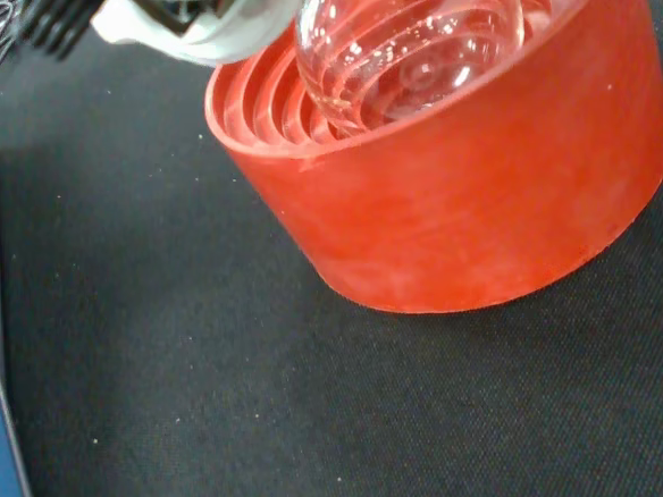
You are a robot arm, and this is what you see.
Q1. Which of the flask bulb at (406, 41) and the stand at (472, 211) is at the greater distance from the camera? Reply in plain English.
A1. Probably the flask bulb.

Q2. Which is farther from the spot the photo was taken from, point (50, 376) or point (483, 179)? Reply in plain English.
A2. Point (50, 376), I'd say.

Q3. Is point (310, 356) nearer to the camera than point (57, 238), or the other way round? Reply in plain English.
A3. Going with point (310, 356).

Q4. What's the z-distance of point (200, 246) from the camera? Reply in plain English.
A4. It's about 8.3 in away.

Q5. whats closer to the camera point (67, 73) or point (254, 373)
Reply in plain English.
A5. That's point (254, 373).

